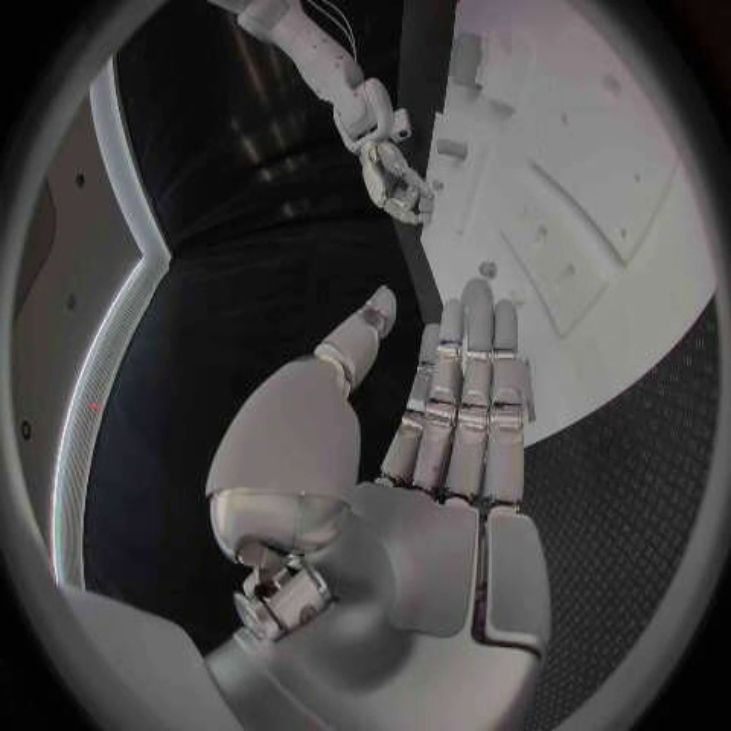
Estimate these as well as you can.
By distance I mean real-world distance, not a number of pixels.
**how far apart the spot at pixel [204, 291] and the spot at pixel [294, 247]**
Approximately 65 centimetres.

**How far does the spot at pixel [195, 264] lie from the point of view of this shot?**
Approximately 123 centimetres.

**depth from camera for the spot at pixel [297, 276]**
Approximately 108 centimetres.

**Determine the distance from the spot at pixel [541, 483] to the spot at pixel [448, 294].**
Approximately 27 centimetres.

